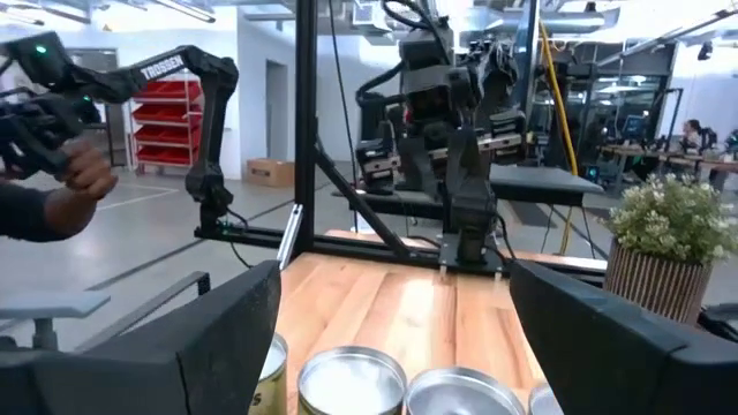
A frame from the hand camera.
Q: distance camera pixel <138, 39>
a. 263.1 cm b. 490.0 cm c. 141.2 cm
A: b
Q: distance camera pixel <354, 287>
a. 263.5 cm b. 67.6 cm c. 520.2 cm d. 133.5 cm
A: b
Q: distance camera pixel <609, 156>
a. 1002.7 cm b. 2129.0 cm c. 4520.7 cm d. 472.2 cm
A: d
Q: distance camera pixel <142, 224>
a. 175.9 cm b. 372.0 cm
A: b
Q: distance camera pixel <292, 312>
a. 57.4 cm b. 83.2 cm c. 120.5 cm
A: a
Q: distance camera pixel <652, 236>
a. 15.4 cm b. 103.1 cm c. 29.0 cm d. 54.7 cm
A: d
